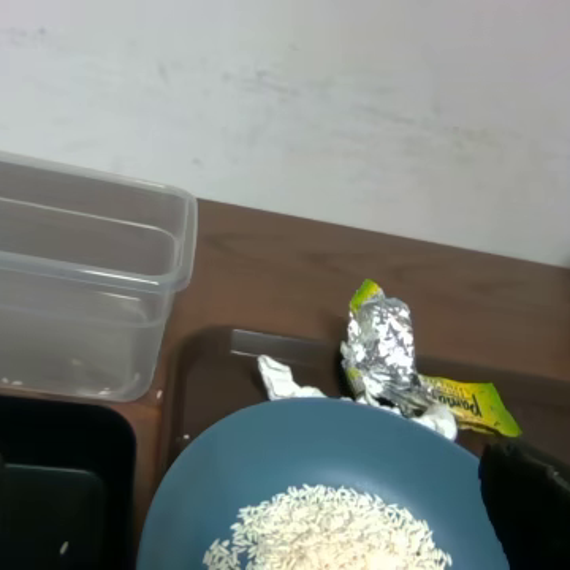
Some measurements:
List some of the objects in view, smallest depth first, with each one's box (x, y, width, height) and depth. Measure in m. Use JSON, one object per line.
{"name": "white rice", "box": [203, 486, 248, 84], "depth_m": 0.267}
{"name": "blue plate", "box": [138, 399, 370, 171], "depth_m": 0.277}
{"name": "crumpled aluminum foil", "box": [340, 280, 97, 135], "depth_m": 0.364}
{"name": "yellow candy wrapper", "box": [421, 374, 100, 63], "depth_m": 0.385}

